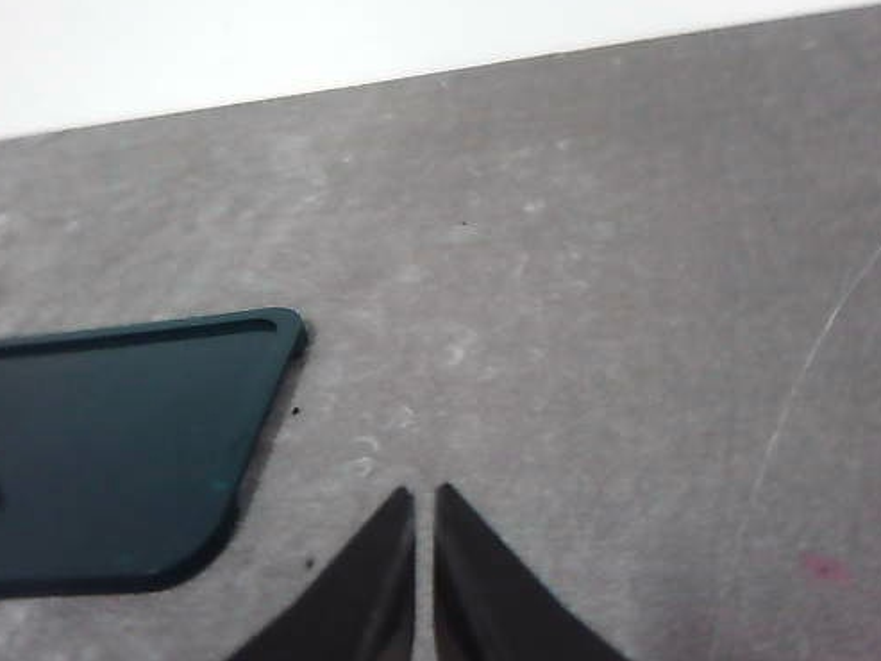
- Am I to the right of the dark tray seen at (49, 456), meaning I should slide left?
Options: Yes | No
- Yes
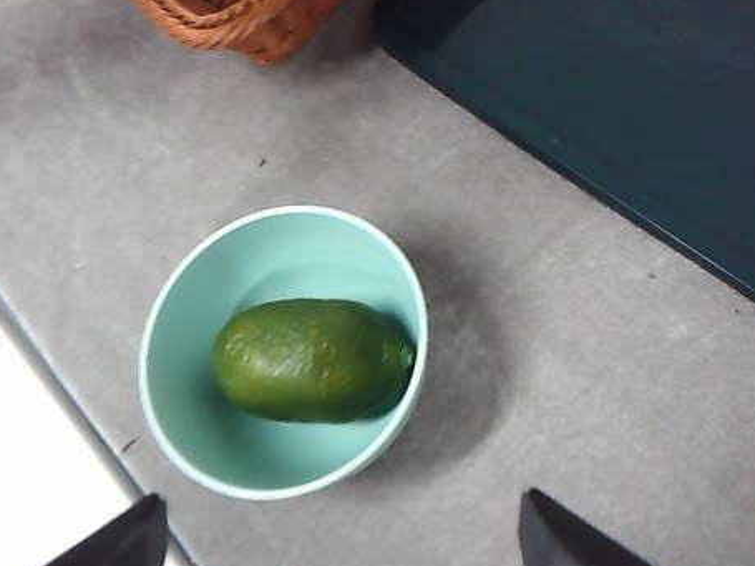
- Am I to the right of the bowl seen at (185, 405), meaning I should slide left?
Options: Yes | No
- Yes
